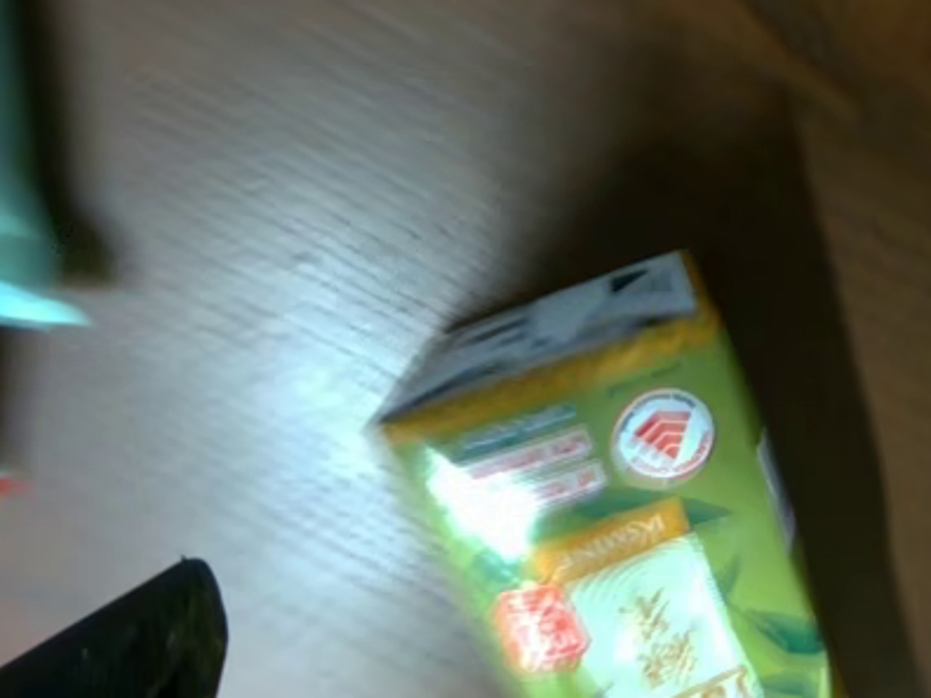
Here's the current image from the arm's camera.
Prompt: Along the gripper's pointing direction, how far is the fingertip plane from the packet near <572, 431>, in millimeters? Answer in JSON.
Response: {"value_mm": 16}

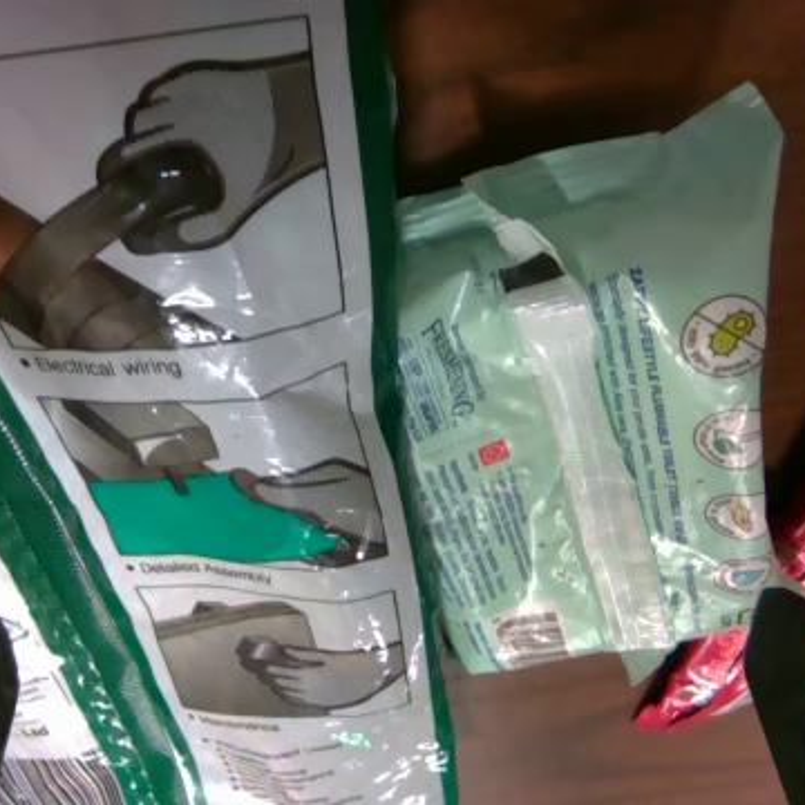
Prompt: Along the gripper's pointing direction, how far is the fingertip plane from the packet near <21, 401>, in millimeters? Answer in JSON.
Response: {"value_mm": 31}

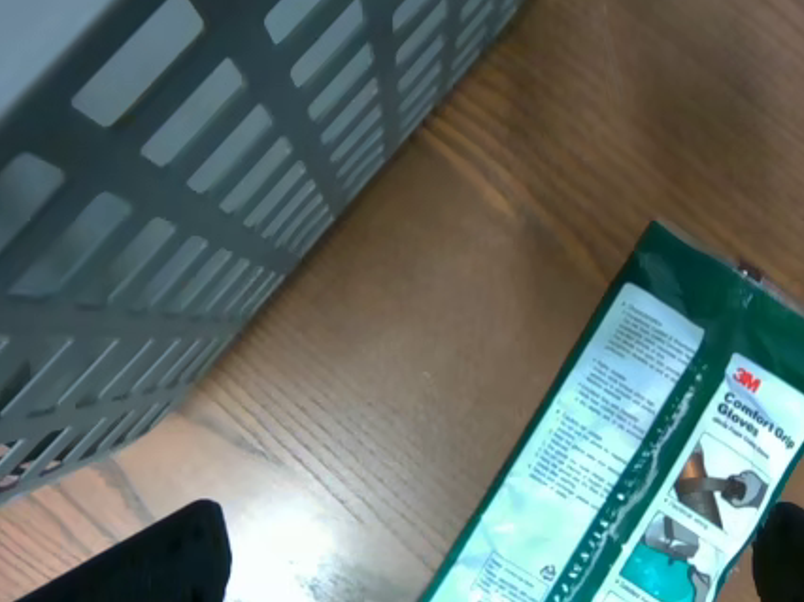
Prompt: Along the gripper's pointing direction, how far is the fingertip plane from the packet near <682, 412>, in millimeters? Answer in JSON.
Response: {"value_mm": 202}

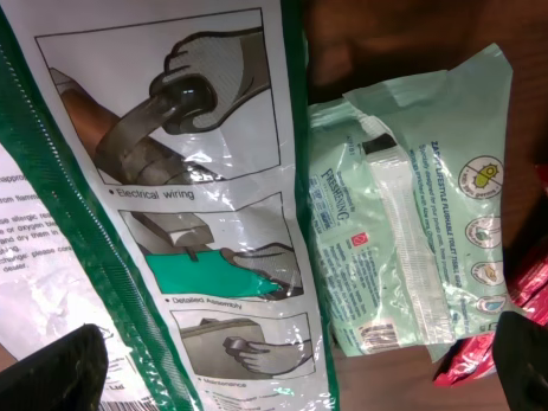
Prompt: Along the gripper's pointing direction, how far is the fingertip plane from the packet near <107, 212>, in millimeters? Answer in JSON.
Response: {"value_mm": 32}

